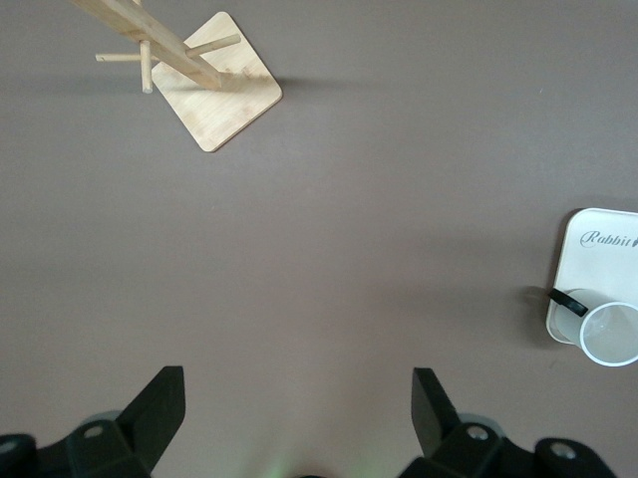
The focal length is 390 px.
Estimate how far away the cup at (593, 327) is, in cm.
60.2
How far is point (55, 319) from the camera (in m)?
0.698
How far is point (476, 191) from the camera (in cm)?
60.7
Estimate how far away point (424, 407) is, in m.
0.130
